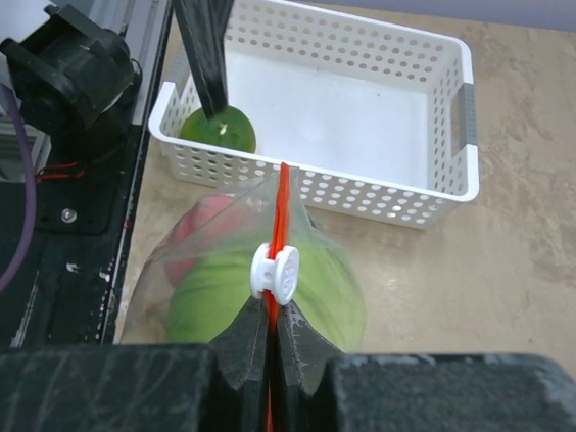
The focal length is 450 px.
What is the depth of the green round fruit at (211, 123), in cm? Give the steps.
Physical size ≈ 6.7 cm
Edge pixels: (187, 118), (254, 132)
Size in pixels = √((254 - 187)² + (132 - 118)²) = 68 px
Depth = focal length × physical size / size in pixels = 450 × 6.7 / 68 = 44.3 cm
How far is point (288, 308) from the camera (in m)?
0.120
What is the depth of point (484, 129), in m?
0.540
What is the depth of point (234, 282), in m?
0.195
